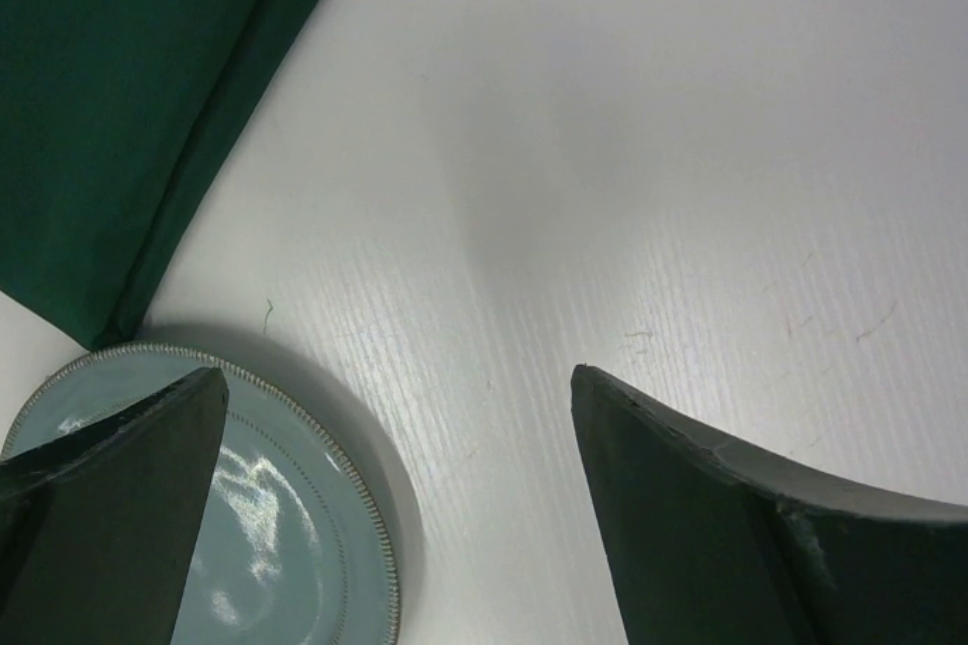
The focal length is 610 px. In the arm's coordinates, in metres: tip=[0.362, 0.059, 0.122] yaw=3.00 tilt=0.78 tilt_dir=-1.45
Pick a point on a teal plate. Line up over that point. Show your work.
Teal plate: pixel (290, 582)
Going straight down, the gripper lands at: (463, 311)
Offset right in the picture ≈ -0.082 m
Offset up in the picture ≈ -0.135 m
Picture right, in the arm's axes = (cos(yaw), sin(yaw)) = (cos(3.00), sin(3.00)) = (-0.990, 0.141)
Picture up, in the arm's axes = (-sin(yaw), cos(yaw)) = (-0.141, -0.990)
Move = offset right · picture right + offset up · picture up = -0.082 · (-0.990, 0.141) + (-0.135) · (-0.141, -0.990) = (0.100, 0.122) m
New position = tip + move = (0.362, 0.059) + (0.100, 0.122) = (0.462, 0.181) m
Length of the move = √(0.100² + 0.122²) = 0.158 m
Lined up before the move (within 0.02 m)? 0.158 ≥ 0.02, so no
